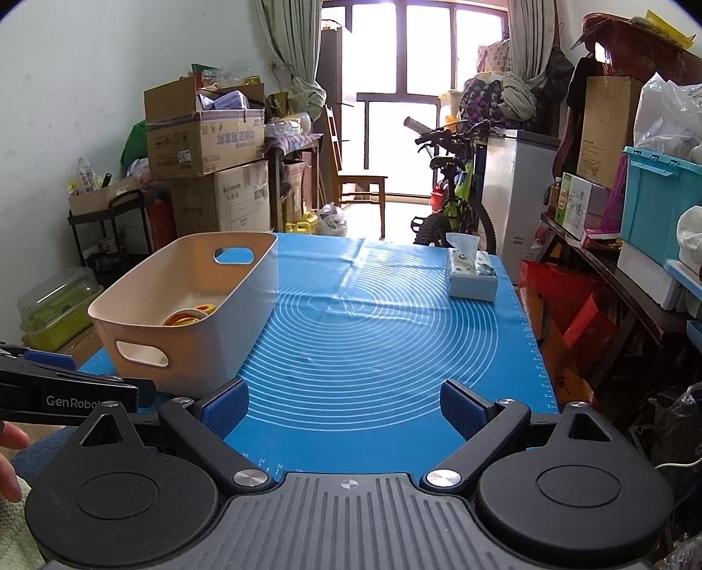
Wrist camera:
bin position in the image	(145, 280)
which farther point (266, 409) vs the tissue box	the tissue box
